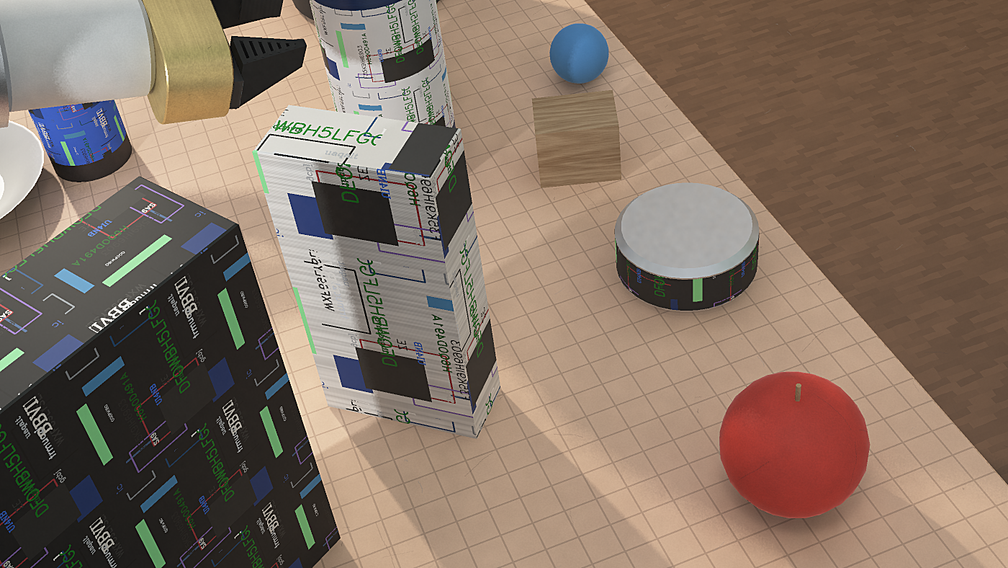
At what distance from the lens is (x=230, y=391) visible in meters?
0.54

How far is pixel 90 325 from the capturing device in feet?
1.53

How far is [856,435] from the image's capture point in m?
0.60

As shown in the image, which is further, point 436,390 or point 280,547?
point 436,390

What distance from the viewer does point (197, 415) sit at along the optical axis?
0.52m

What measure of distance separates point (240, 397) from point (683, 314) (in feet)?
0.98

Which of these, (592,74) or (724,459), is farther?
(592,74)

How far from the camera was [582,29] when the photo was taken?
2.939ft

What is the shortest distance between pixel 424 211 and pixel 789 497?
21.8cm

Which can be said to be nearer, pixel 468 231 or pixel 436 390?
pixel 468 231

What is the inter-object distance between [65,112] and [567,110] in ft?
1.11

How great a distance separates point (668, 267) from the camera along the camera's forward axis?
0.72 m

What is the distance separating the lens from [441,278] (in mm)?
607

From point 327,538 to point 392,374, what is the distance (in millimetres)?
92

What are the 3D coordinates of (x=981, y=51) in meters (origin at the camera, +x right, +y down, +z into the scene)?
(0.766, -0.372, 2.021)

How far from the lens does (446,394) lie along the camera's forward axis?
0.67 m

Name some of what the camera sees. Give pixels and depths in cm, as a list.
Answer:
- block (577, 138): 81.2 cm
- box (384, 264): 61.4 cm

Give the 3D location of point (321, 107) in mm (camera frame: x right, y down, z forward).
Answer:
(-135, -131, 933)
